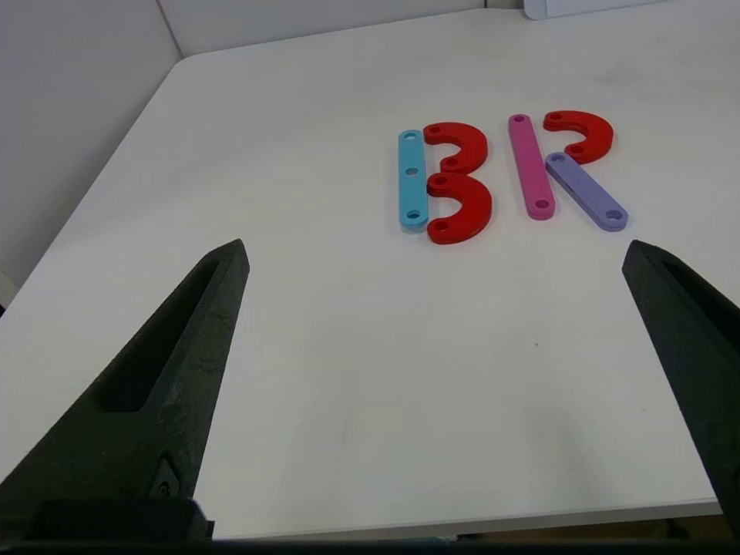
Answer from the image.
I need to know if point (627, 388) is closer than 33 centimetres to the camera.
yes
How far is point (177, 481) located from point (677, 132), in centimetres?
about 40.9 centimetres
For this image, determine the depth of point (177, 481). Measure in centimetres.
about 8.4 centimetres
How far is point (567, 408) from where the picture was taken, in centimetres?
about 23.0 centimetres
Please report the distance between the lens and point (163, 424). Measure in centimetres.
about 7.9 centimetres
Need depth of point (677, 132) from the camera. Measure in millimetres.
about 361 millimetres
